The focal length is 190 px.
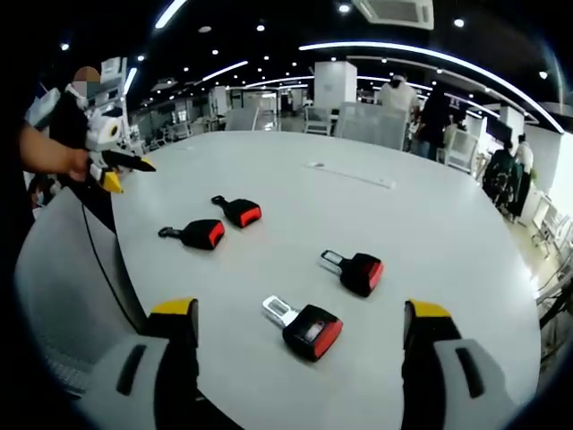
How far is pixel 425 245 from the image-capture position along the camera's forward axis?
0.283m

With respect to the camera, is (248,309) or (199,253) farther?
(199,253)

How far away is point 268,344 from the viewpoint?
16.4 cm

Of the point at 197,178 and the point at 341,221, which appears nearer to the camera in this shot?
the point at 341,221

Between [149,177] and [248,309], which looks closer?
[248,309]

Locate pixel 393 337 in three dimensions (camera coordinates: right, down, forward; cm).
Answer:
(11.3, 13.4, 15.9)

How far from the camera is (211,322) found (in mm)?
180

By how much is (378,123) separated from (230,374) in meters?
1.251

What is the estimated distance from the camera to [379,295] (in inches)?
8.30

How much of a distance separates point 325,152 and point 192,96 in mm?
6810

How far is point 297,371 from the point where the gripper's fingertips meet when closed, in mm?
87

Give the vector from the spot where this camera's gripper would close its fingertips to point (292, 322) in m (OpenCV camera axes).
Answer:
(-0.005, 0.040, 0.039)

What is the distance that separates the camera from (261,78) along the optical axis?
18.038 ft

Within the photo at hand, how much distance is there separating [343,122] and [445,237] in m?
1.032

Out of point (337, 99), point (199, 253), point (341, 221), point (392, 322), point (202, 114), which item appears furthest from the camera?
point (202, 114)

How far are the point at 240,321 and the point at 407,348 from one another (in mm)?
178

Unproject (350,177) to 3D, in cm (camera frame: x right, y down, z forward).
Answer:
(17.1, -12.1, 53.5)

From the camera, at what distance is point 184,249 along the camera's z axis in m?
0.282

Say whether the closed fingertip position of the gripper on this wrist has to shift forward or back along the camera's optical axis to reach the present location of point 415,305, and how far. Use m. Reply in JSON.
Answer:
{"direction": "back", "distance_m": 0.045}

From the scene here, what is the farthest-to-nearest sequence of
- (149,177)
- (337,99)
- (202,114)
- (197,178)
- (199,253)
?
1. (202,114)
2. (337,99)
3. (149,177)
4. (197,178)
5. (199,253)

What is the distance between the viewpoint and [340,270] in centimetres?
24.9

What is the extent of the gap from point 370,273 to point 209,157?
82.8 cm

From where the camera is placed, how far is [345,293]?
21.8 centimetres

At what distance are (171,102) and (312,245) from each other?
697.7 cm

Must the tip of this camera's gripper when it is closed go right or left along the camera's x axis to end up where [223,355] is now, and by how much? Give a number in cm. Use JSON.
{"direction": "left", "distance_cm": 7.7}

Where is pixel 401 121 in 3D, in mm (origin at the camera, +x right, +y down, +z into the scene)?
(645, -578, 878)

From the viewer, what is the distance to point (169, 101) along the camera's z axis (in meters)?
4.344
